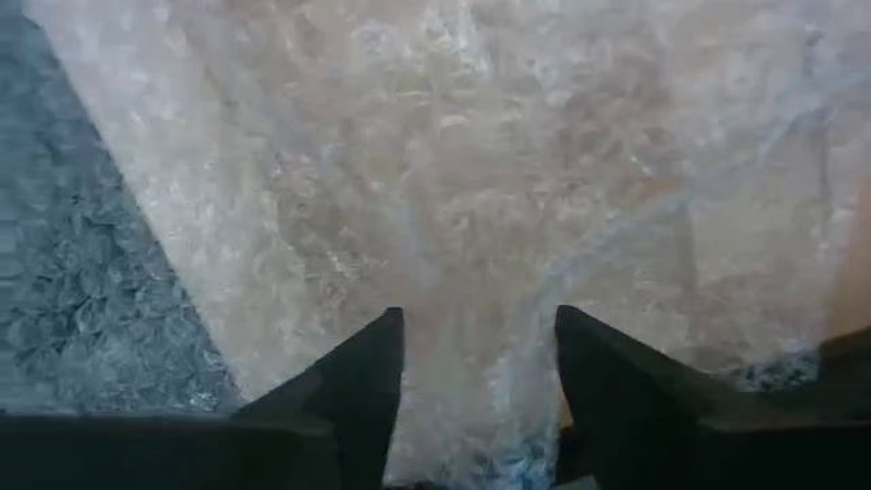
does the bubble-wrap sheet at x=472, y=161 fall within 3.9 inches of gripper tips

yep

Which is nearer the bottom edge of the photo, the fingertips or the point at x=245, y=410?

the point at x=245, y=410

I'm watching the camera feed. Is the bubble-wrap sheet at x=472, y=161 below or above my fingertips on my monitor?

above

